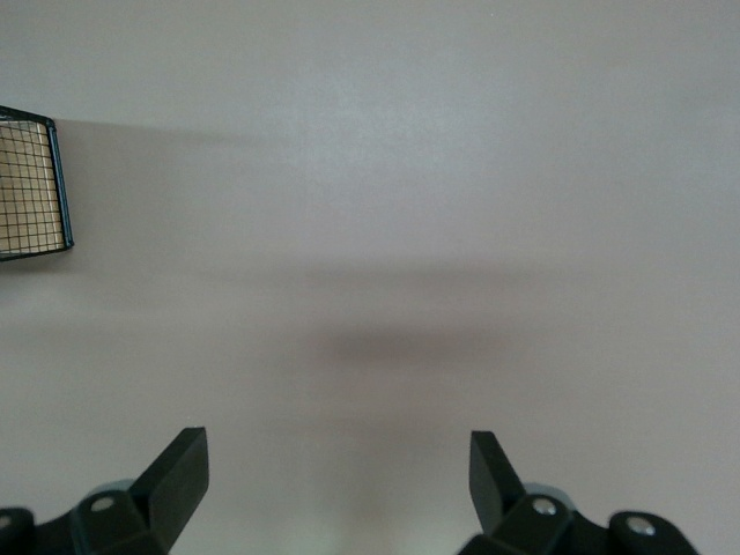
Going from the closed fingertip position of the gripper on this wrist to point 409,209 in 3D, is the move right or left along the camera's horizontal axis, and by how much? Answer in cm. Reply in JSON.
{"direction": "right", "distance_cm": 5.5}

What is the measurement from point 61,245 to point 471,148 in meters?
0.51

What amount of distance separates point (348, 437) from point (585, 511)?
1.120 feet

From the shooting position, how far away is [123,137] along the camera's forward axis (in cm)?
53.1

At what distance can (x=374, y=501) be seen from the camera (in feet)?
2.02

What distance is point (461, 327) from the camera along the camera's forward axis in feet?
1.84

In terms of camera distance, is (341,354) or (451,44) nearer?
(451,44)

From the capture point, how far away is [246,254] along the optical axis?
0.55m

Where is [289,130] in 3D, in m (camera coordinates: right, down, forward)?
(-0.097, -0.175, 0.523)

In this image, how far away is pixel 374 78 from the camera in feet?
1.67

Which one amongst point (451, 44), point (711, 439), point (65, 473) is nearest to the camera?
point (451, 44)

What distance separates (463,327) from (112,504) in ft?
1.60

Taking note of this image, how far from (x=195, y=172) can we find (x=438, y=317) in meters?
0.34

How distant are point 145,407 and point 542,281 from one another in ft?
1.79

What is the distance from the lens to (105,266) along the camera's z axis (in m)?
0.56

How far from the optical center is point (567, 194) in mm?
525

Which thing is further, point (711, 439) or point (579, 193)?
point (711, 439)

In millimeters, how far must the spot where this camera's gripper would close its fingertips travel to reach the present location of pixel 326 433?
461

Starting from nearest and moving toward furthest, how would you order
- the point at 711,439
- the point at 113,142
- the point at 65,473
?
the point at 113,142 < the point at 711,439 < the point at 65,473

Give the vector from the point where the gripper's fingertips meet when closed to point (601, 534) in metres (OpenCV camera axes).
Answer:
(0.063, -0.002, -0.063)

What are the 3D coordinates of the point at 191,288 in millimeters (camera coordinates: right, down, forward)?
(-230, 12, 565)

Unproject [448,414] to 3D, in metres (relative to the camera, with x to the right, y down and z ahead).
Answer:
(0.098, 0.177, 0.586)

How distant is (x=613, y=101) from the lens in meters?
0.50

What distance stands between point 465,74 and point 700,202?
31.5 cm

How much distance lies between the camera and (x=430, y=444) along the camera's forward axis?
596mm

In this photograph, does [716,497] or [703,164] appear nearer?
[703,164]

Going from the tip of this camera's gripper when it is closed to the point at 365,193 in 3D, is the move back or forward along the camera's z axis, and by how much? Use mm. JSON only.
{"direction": "forward", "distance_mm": 370}
